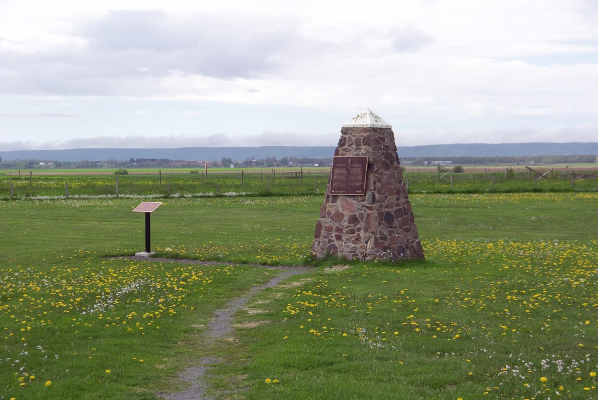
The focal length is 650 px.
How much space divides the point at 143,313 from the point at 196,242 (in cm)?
1274

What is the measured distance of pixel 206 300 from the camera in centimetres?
1578

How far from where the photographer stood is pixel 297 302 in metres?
15.3

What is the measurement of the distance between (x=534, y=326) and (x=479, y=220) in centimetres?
2262

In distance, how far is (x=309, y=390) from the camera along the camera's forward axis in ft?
30.4

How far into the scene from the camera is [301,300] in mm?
15609

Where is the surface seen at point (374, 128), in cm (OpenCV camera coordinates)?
(240, -225, 2075)

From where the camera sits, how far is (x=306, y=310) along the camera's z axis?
47.6ft

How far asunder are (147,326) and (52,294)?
4028 millimetres

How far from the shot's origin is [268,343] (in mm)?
11914

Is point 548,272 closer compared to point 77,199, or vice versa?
point 548,272

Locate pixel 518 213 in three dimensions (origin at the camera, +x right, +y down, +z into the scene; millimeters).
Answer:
(12805, 799, 38094)

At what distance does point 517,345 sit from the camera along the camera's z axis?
11398 millimetres

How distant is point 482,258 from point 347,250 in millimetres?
4601

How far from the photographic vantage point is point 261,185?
76188 mm

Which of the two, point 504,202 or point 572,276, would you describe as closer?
point 572,276

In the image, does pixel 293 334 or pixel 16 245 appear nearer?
pixel 293 334

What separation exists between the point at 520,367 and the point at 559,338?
2.16 m

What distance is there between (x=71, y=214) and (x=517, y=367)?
115ft

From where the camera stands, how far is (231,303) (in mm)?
15672

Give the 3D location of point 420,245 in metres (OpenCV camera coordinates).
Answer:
(3.99, 1.49, 21.53)

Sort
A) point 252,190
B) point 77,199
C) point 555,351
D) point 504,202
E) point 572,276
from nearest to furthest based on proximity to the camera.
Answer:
point 555,351, point 572,276, point 504,202, point 77,199, point 252,190

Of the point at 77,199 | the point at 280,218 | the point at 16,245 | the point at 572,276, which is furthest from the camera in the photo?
the point at 77,199
